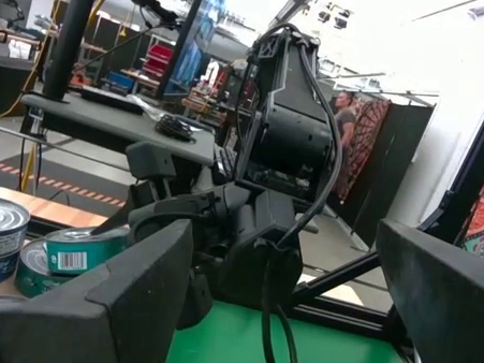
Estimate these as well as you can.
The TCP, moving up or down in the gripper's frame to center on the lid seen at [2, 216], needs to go 114 millimetres down.
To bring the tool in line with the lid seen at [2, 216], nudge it left.
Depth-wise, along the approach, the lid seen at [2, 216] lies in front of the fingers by 233 millimetres.
